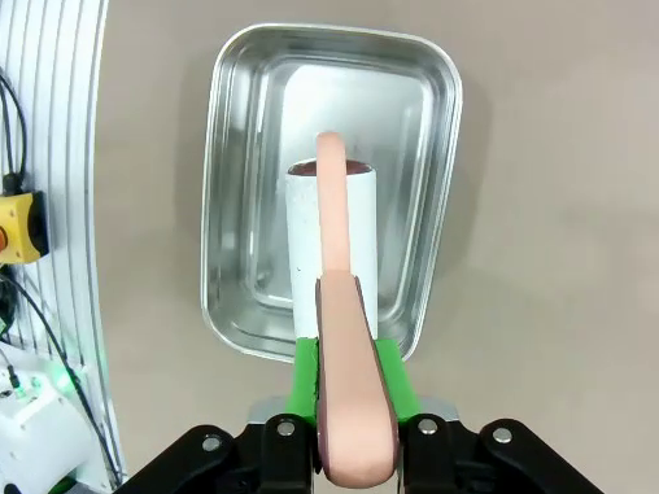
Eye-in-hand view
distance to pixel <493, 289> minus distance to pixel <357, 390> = 0.18 metres
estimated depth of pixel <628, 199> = 0.27 metres
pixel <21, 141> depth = 0.48 metres
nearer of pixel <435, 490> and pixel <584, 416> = Pixel <435, 490>
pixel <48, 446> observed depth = 0.51 metres
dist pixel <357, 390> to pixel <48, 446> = 0.60 metres
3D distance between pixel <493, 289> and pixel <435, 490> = 0.23 metres
